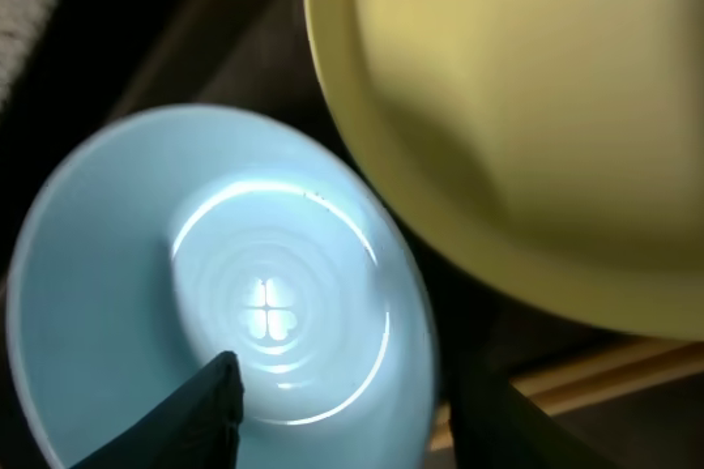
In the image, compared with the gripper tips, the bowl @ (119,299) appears higher.
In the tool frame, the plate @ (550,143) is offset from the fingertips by 2.4 inches right, 1.7 inches up and 2.0 inches forward.
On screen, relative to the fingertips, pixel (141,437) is lower.
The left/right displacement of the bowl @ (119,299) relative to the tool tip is 2.8 inches left.
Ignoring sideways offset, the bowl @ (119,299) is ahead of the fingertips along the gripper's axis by 1.8 inches.
